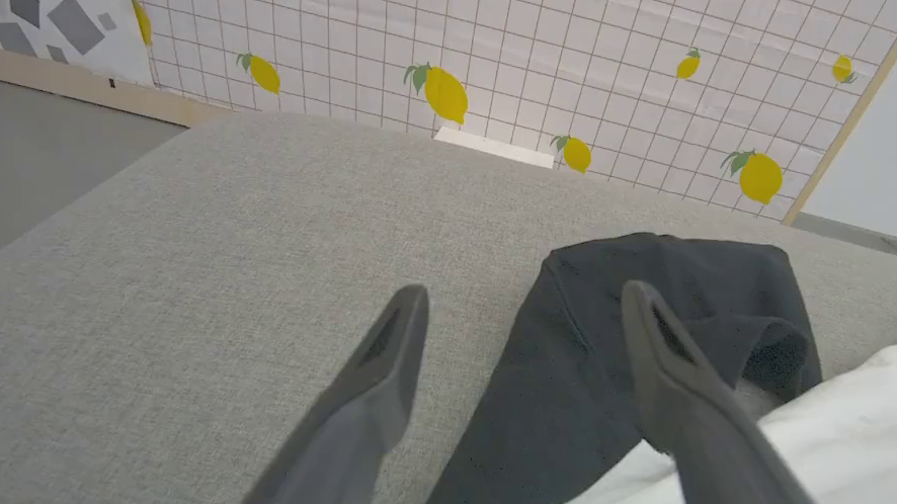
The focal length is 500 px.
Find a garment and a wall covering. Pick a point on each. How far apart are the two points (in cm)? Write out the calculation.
Garment: pixel (550, 433), depth ≈ 19.4 cm
Wall covering: pixel (657, 49), depth ≈ 80.8 cm
Difference in the image plane ≈ 47.7 cm
Depth difference = 80.8 - 19.4 = 61.4 cm
Total distance = √(difference in the image plane² + depth difference²) = √(47.7² + 61.4²) = 77.8 cm
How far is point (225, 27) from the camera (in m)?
0.885
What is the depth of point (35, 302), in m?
0.229
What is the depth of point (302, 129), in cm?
40.9
